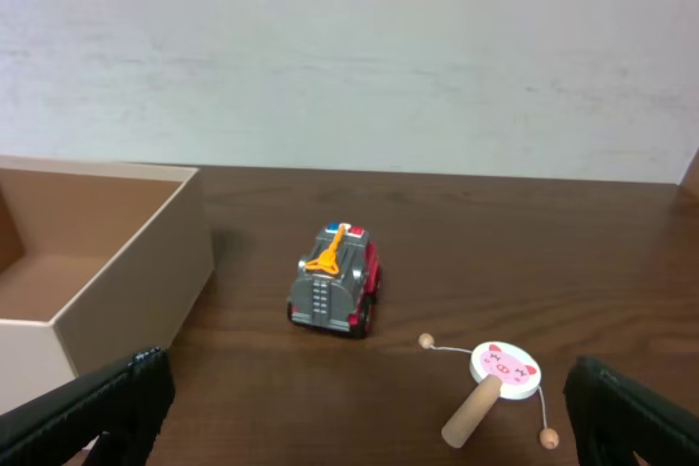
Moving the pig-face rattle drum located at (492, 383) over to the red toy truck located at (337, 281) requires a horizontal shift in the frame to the left.
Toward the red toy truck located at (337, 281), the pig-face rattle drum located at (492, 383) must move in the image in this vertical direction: up.
